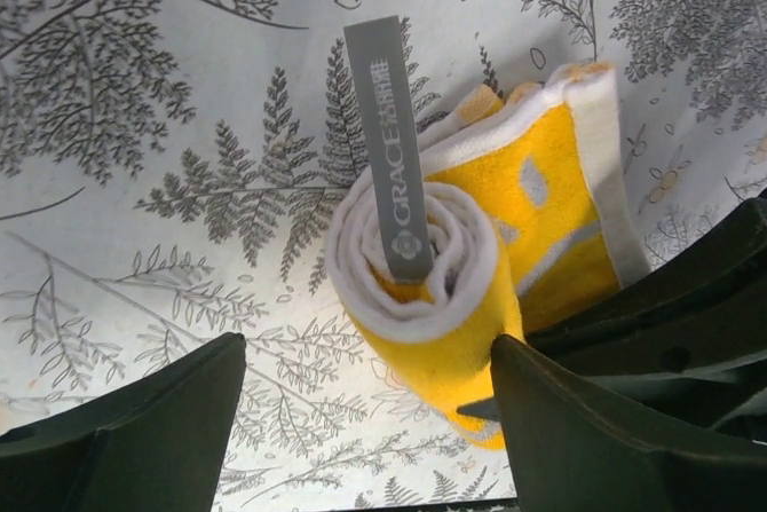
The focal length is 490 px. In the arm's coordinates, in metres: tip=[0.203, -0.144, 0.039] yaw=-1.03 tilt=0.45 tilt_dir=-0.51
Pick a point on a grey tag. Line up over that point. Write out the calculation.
Grey tag: at (374, 48)
Where the gripper would land: (328, 276)
Gap right in the picture ≈ 0.009 m
Gap up in the picture ≈ 0.080 m
Picture right, in the arm's axes = (cos(yaw), sin(yaw)) = (cos(-1.03), sin(-1.03)) = (0.515, -0.857)
Picture up, in the arm's axes = (-sin(yaw), cos(yaw)) = (0.857, 0.515)
Move = gap right × picture right + gap up × picture up = 0.009 × (0.515, -0.857) + 0.080 × (0.857, 0.515) = (0.073, 0.033) m
Goal = tip + move = (0.203, -0.144) + (0.073, 0.033) = (0.276, -0.111) m
Distance to move = √(0.073² + 0.033²) = 0.080 m
Lined up already (within 0.02 m)? 0.080 ≥ 0.02, so no
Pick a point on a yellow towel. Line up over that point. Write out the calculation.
Yellow towel: at (532, 231)
Where the gripper would land: (328, 276)
Gap right in the picture ≈ 0.068 m
Gap up in the picture ≈ 0.016 m
Picture right, in the arm's axes = (cos(yaw), sin(yaw)) = (cos(-1.03), sin(-1.03)) = (0.515, -0.857)
Picture up, in the arm's axes = (-sin(yaw), cos(yaw)) = (0.857, 0.515)
Move = gap right × picture right + gap up × picture up = 0.068 × (0.515, -0.857) + 0.016 × (0.857, 0.515) = (0.049, -0.050) m
Goal = tip + move = (0.203, -0.144) + (0.049, -0.050) = (0.252, -0.194) m
Distance to move = √(0.049² + (-0.050)²) = 0.070 m
Lined up already (within 0.02 m)? 0.070 ≥ 0.02, so no
